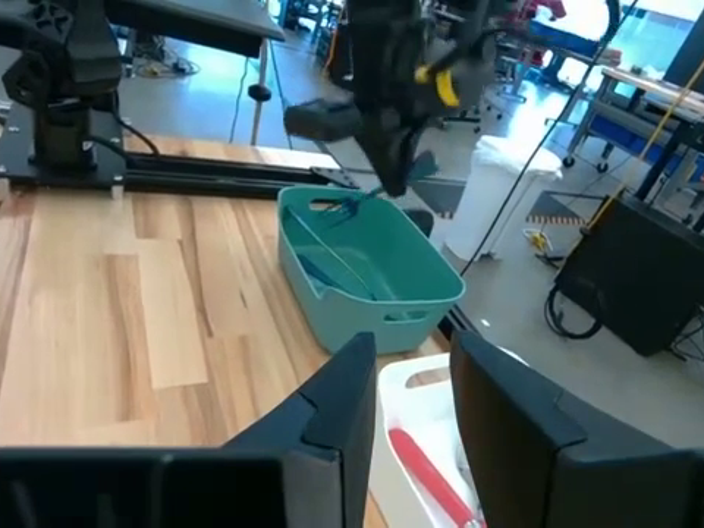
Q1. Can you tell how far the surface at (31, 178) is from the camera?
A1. 20.2 inches.

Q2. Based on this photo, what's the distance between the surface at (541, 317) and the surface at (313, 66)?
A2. 147.3 inches.

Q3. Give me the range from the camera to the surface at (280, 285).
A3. 20.0 inches.

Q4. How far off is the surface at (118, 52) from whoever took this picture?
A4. 19.5 inches.

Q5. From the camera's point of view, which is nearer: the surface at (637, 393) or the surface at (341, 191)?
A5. The surface at (341, 191).

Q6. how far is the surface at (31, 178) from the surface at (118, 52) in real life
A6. 6.4 inches.

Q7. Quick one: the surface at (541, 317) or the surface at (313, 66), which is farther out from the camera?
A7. The surface at (313, 66).

